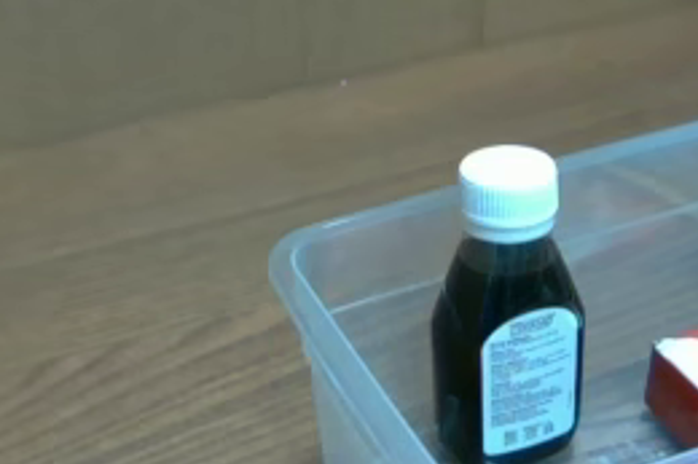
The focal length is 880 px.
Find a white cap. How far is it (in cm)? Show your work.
Location: (508, 172)
Edges: (463, 193), (557, 193)
Apparent size = 557 - 463 = 94 px
Real size: about 2.8 cm
Depth = focal length * real size / apparent size = 880 * 2.8 / 94 = 26.2 cm
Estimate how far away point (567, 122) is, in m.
0.547
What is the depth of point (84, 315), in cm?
42.6
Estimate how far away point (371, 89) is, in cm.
62.8
